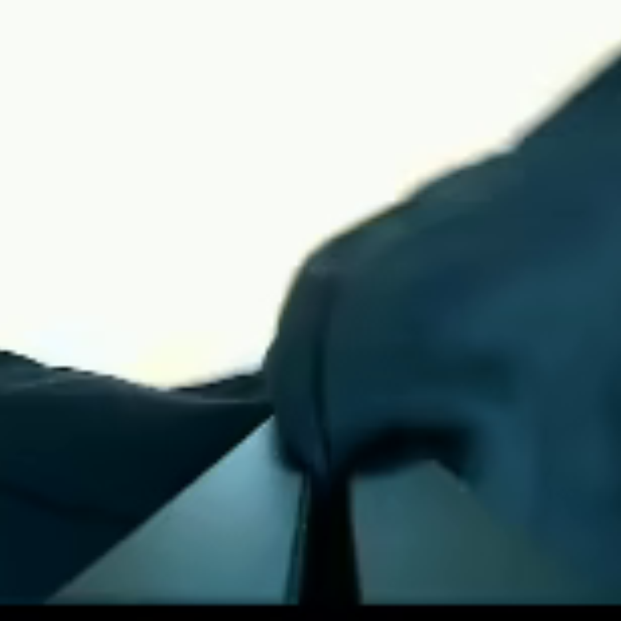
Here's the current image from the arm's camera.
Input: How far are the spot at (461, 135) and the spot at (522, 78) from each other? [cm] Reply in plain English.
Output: Estimated: 5.0 cm.
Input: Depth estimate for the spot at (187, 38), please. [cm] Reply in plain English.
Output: I'd say 47.5 cm.
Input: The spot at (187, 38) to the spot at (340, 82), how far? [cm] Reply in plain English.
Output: It comes to 8.1 cm.
